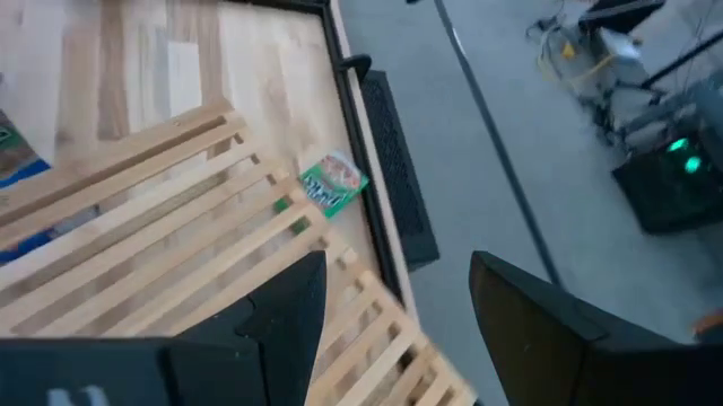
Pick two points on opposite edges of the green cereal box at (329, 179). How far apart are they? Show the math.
Real span: about 7.1 cm
Endpoints: (316, 165), (349, 200)
Apparent span = sqrt((349 - 316)^2 + (200 - 165)^2) = 48 px
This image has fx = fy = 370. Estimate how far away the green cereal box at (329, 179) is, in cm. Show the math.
Depth = focal length * real span / apparent span = 370 * 7.1 / 48 = 54.7 cm
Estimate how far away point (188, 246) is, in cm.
30.7
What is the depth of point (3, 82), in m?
0.456
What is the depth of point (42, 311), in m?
0.278
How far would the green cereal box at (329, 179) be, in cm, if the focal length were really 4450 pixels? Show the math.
Depth = focal length * real span / apparent span = 4450 * 7.1 / 48 = 658.2 cm
